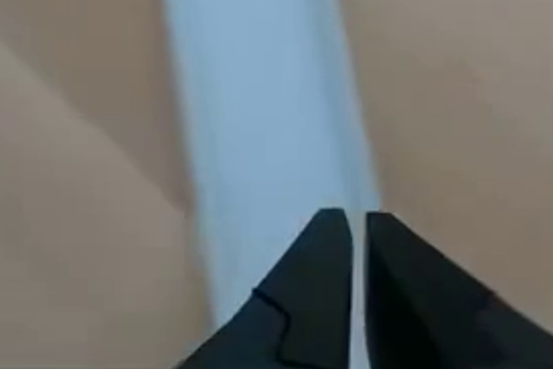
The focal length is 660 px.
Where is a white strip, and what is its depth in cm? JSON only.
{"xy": [278, 155], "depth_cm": 20.4}
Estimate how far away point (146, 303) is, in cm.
19.3
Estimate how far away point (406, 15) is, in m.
0.216
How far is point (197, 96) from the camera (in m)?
0.207
